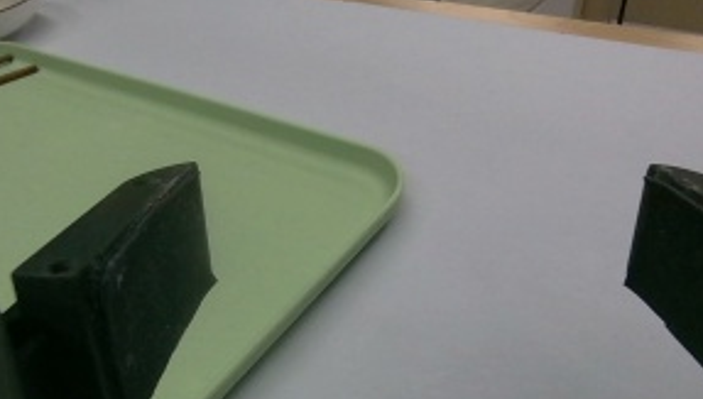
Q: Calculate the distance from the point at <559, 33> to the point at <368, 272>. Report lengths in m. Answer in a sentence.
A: The distance separating the point at <559, 33> and the point at <368, 272> is roughly 0.330 m.
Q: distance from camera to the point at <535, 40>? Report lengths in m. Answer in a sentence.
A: The point at <535, 40> sits 0.396 m from the camera.
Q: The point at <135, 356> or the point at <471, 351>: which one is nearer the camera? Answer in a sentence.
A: Between the point at <135, 356> and the point at <471, 351>, the one closer to the camera is the point at <135, 356>.
